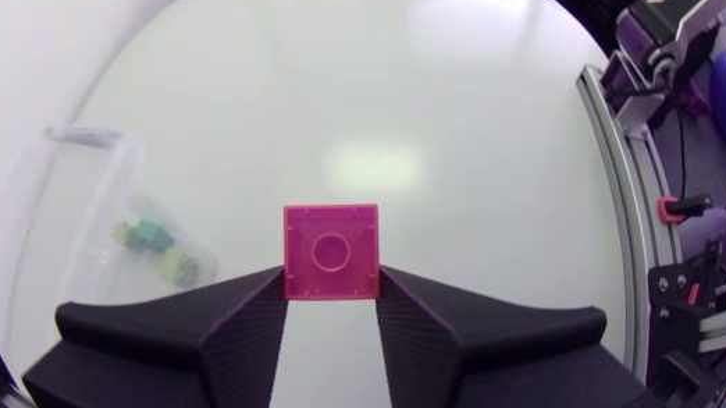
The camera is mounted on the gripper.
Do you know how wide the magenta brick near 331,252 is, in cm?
About 3.3 cm
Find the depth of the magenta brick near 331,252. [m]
About 0.109 m
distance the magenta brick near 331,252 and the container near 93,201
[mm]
About 130 mm
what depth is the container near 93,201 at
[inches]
About 5.3 in
